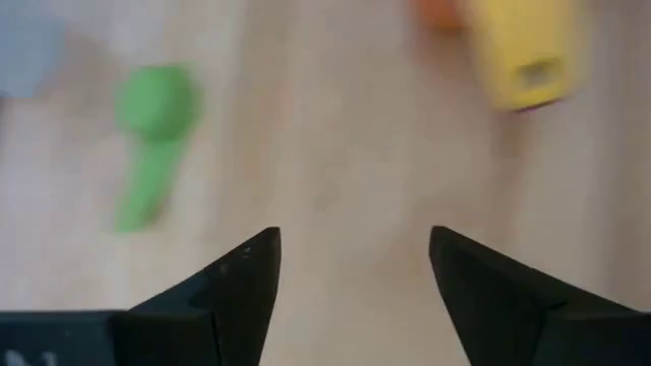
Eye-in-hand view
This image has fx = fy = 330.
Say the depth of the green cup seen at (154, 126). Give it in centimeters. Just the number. 23.7
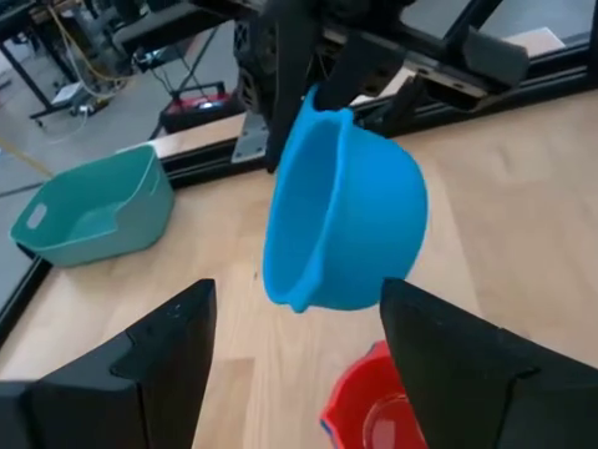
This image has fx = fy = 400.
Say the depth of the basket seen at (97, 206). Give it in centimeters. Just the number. 61.3
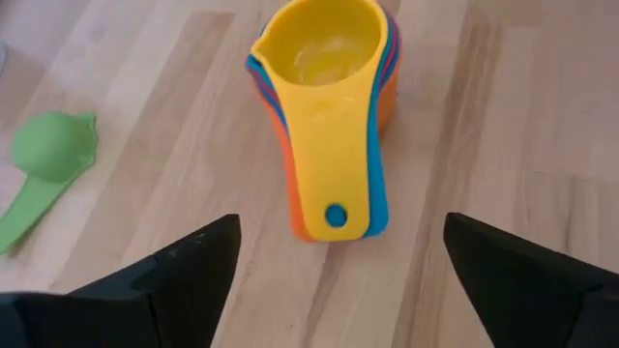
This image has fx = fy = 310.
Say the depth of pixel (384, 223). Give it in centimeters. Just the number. 13.8
